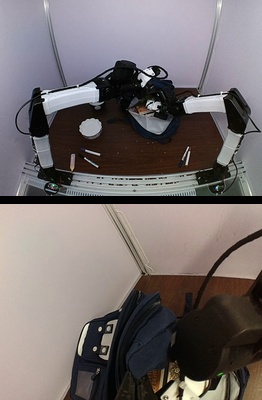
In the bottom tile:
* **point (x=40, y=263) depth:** 359 mm
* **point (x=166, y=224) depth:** 489 mm
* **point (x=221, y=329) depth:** 76 mm
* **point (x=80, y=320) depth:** 501 mm
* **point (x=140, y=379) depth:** 79 mm
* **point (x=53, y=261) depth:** 393 mm
